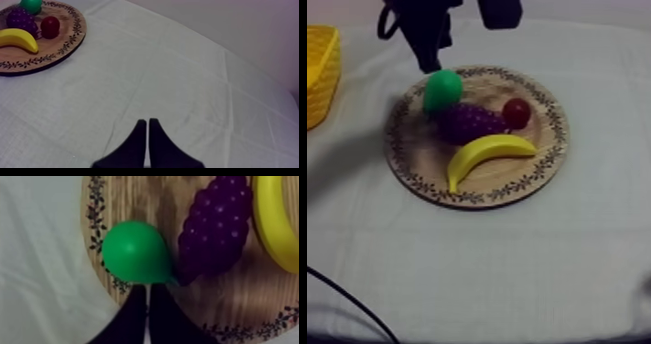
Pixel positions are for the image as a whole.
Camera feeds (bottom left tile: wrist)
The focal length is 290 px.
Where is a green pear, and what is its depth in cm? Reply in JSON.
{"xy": [136, 252], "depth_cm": 29.4}
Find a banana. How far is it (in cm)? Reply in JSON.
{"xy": [282, 203], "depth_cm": 25.8}
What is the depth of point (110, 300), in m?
0.381
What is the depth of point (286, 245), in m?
0.257
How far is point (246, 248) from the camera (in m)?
0.305
